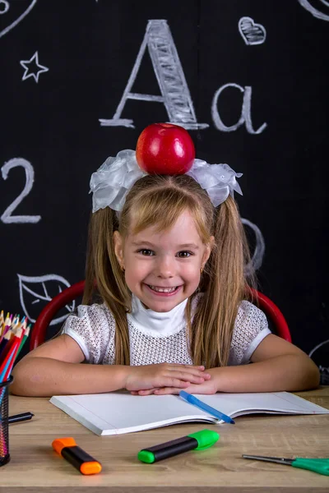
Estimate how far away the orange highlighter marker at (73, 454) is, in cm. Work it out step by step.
Edges: (56, 438), (97, 474)
Actual size parallel to the image plane ≈ 5.3 cm
Size in pixels = sqrt((97 - 56)^2 + (474 - 438)^2) = 55 px
Focal length ≈ 1110 px
Depth = focal length * actual size / size in pixels = 1110 * 5.3 / 55 = 107.0 cm
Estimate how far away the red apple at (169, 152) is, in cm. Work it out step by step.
Edges: (135, 149), (195, 150)
Actual size parallel to the image plane ≈ 7.6 cm
Size in pixels = sqrt((195 - 135)^2 + (150 - 149)^2) = 60 px
Depth = focal length * actual size / size in pixels = 1110 * 7.6 / 60 = 140.6 cm
